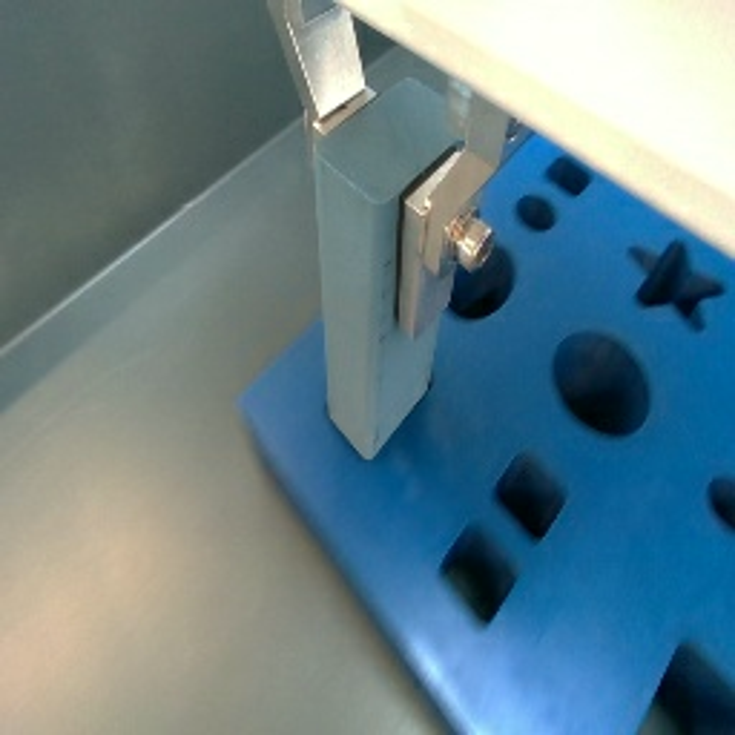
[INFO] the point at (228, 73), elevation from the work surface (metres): 0.05
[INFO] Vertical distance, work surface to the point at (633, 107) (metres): 0.18
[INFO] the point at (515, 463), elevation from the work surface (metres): 0.05
